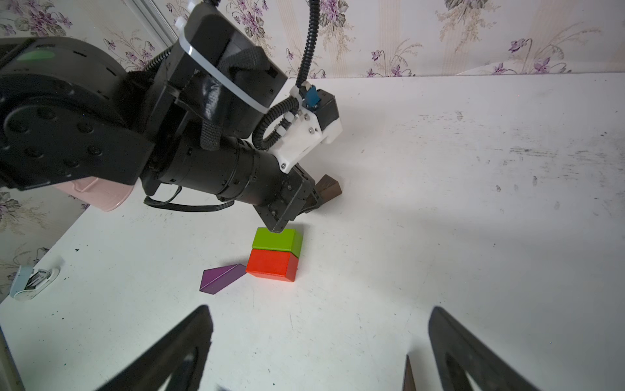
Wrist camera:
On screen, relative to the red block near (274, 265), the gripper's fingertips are lower.
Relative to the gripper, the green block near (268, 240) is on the left.
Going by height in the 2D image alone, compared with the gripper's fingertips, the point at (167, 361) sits lower.
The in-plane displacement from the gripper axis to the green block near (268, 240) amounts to 64 mm to the left and 99 mm down.
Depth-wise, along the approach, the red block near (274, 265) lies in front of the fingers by 148 mm.
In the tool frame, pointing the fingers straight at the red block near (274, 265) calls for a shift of 51 mm to the left and 111 mm down.
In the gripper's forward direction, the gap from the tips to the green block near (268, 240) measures 178 mm.
